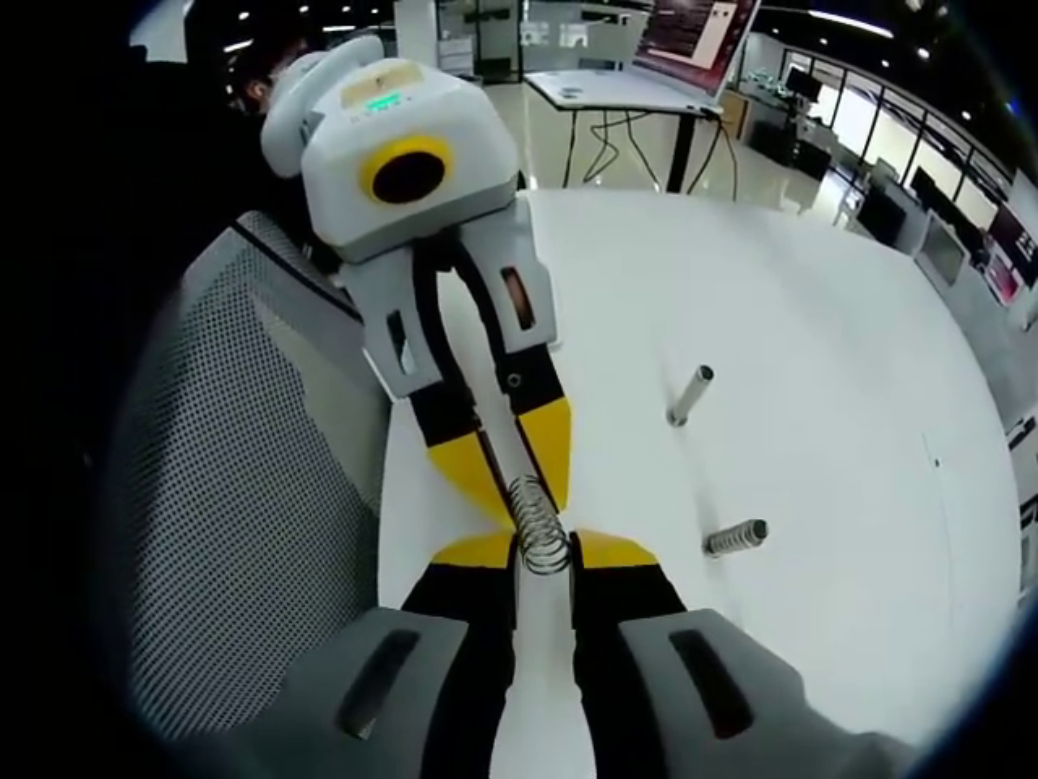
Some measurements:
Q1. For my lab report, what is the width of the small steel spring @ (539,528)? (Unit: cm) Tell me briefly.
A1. 1.6 cm, roughly.

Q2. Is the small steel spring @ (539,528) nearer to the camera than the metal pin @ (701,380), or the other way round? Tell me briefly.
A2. The small steel spring, by the look of it.

